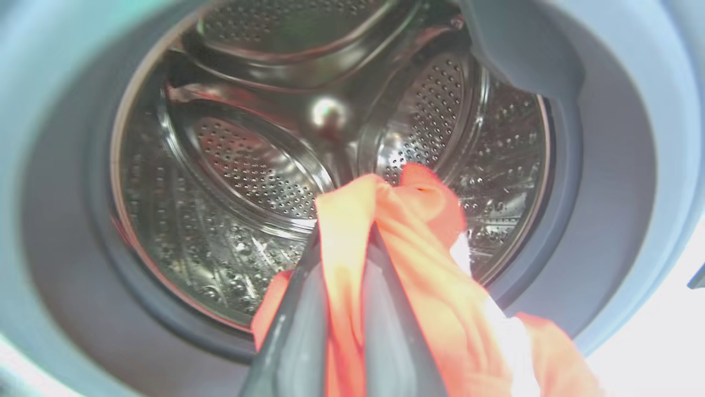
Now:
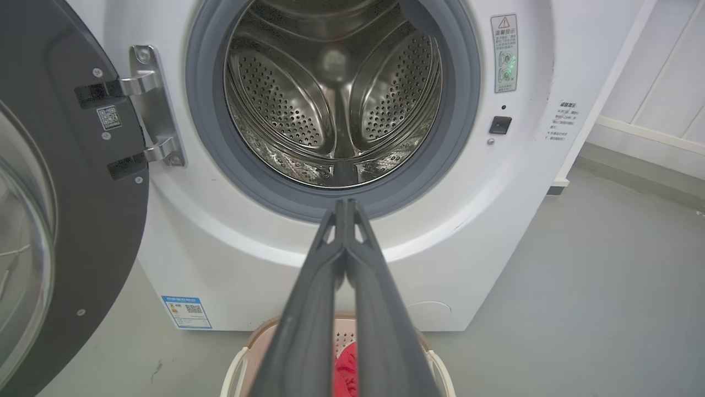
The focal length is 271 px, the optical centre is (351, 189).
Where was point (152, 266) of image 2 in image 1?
out of view
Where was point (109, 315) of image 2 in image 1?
out of view
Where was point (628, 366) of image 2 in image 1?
out of view
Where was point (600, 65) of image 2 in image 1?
out of view
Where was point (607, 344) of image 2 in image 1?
out of view
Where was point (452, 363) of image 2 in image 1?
out of view
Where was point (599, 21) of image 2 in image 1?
out of view
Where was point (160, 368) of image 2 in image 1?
out of view
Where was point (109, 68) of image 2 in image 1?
out of view
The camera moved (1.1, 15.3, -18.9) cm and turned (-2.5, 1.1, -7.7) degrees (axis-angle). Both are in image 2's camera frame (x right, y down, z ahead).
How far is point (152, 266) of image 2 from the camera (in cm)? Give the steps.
Same point in image 1: out of view, so can't triangulate
Depth by eye ≈ 43.1 cm
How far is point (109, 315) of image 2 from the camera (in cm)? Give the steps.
Same point in image 1: out of view, so can't triangulate
Depth by eye ≈ 57.7 cm
